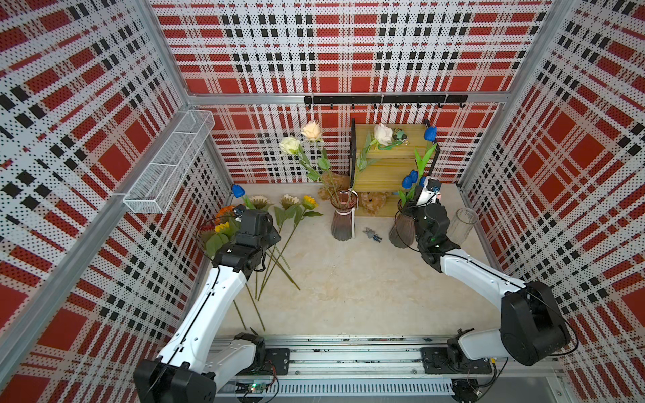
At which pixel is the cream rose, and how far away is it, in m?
(312, 129), 0.778 m
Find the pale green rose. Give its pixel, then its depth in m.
(290, 144), 0.802 m
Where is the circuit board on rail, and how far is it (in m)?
(242, 387), 0.733 m
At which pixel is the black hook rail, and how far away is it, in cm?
(418, 99), 91.1 cm
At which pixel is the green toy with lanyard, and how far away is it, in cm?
(399, 137), 89.4 cm
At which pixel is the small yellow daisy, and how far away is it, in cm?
(226, 224), 101.3 cm
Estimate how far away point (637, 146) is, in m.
0.55
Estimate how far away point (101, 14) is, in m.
0.60
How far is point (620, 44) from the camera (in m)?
0.58
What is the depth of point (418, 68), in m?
0.86
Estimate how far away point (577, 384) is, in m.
0.69
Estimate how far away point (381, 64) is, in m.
0.85
